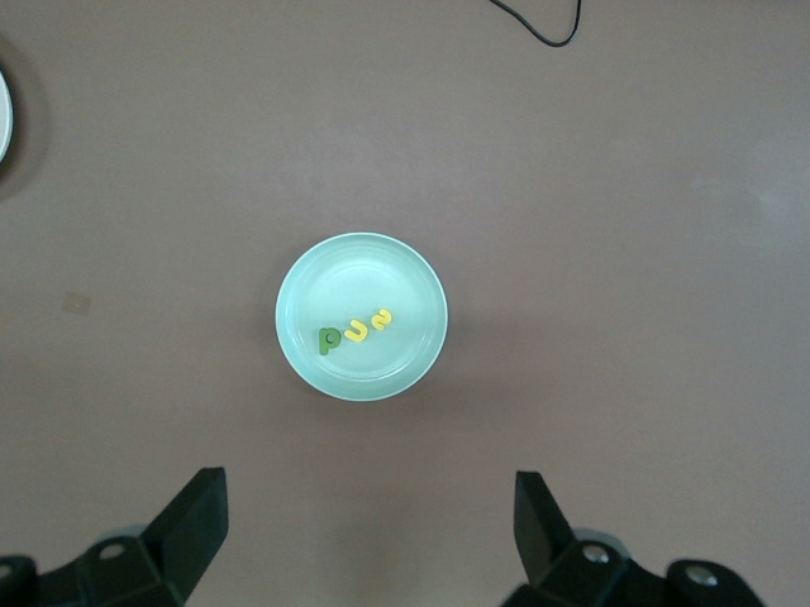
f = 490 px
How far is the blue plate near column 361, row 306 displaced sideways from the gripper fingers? left: 4 centimeters
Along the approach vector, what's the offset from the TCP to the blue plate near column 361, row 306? 43 centimeters
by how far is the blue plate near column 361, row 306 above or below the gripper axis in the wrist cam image up: 1 centimeter
